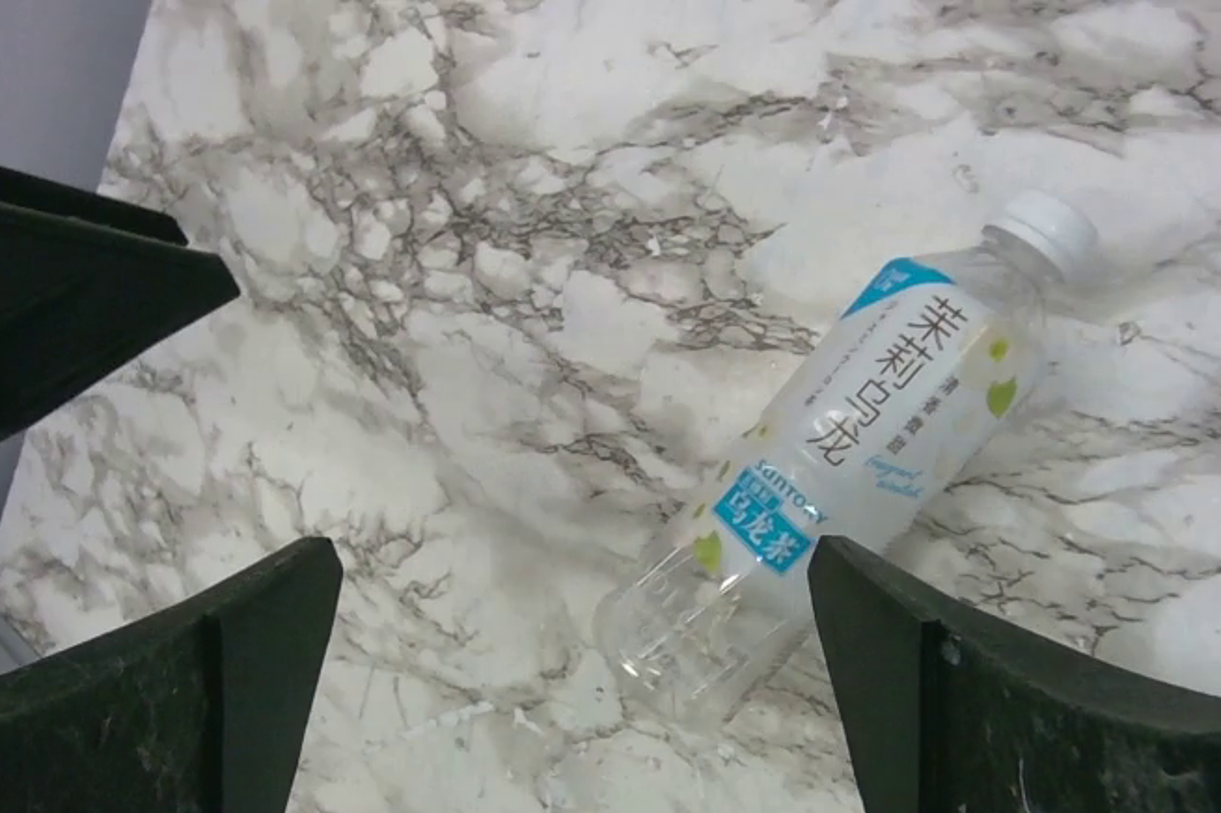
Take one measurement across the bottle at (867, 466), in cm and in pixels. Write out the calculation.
Actual size ~ 5.8 cm
Opposite edges: (781, 389), (916, 510)
Apparent size = sqrt((916 - 781)**2 + (510 - 389)**2) = 181 px
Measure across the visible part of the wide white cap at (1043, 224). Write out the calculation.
Actual size ~ 3.0 cm
Opposite edges: (1009, 201), (1092, 259)
Apparent size = sqrt((1092 - 1009)**2 + (259 - 201)**2) = 101 px
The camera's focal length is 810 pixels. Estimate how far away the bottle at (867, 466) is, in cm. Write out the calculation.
Depth = focal length * actual size / apparent size = 810 * 5.8 / 181 = 26.0 cm
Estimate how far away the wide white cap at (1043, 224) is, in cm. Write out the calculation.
Depth = focal length * actual size / apparent size = 810 * 3.0 / 101 = 24.1 cm
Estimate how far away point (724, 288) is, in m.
0.341
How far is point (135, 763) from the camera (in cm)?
8.4
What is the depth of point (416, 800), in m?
0.401
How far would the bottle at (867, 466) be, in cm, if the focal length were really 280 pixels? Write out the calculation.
Depth = focal length * actual size / apparent size = 280 * 5.8 / 181 = 9.0 cm
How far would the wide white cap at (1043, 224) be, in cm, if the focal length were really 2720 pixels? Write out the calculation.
Depth = focal length * actual size / apparent size = 2720 * 3.0 / 101 = 80.8 cm
